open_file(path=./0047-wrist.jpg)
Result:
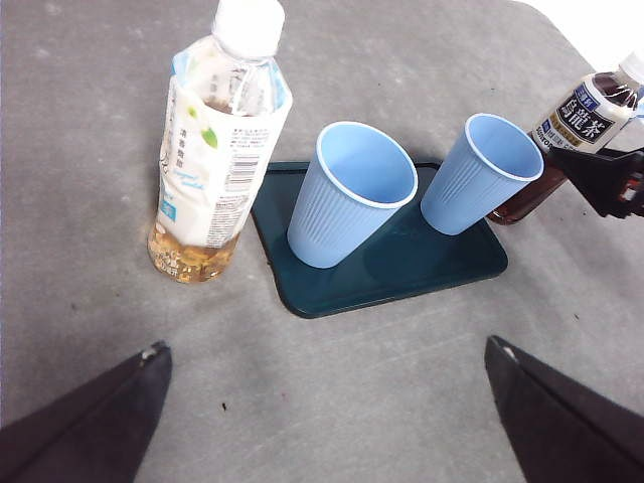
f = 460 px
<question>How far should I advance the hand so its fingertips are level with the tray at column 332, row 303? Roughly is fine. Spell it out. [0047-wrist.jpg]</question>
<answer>nine inches</answer>
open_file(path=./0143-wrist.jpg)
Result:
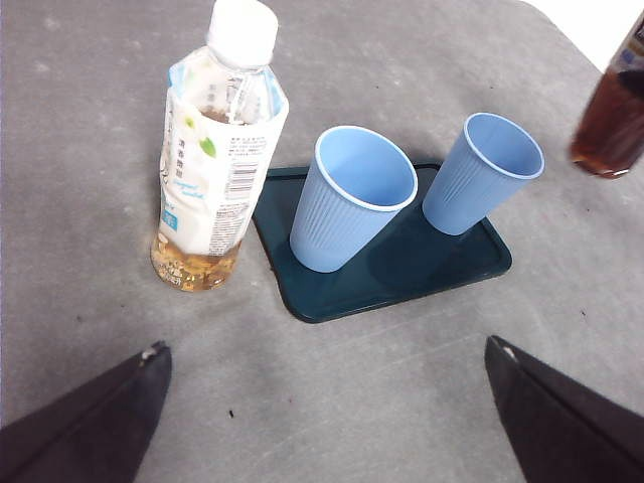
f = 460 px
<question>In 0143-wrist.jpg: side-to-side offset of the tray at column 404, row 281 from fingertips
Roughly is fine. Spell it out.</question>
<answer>right by three inches</answer>
